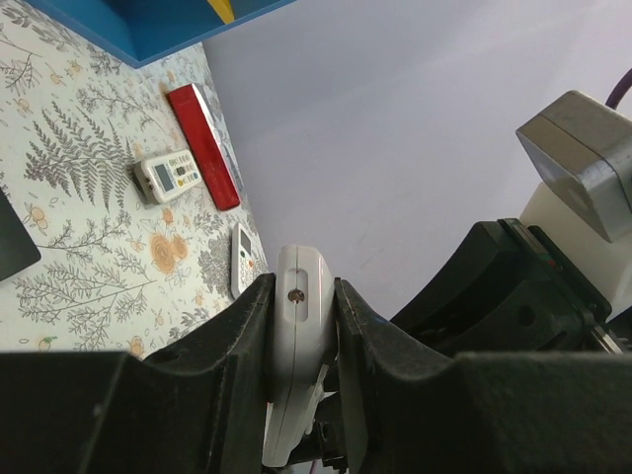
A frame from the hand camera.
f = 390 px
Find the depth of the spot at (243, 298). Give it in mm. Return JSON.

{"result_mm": 118}

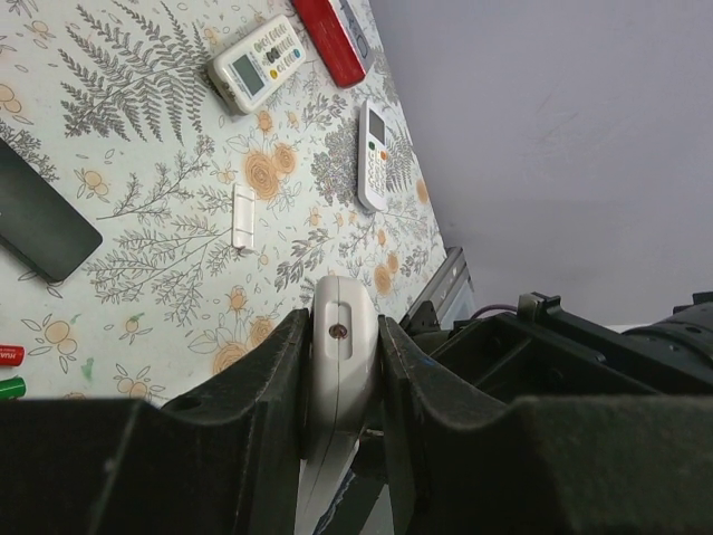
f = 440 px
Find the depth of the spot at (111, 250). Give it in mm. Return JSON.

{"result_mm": 267}

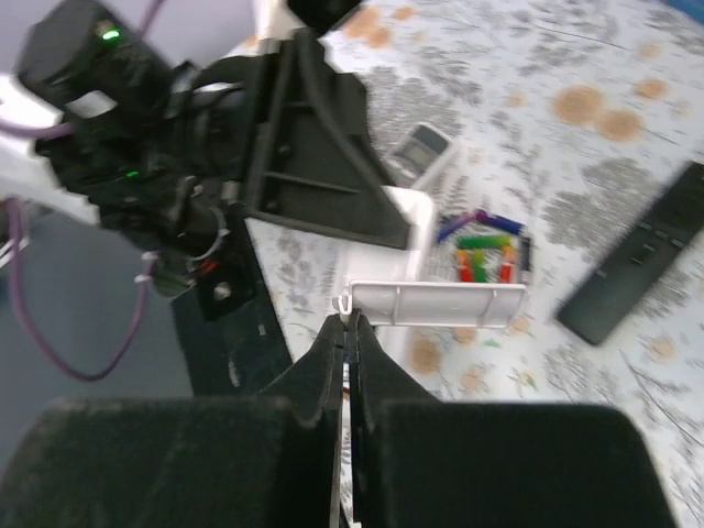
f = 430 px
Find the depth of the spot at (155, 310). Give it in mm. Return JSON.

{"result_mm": 516}

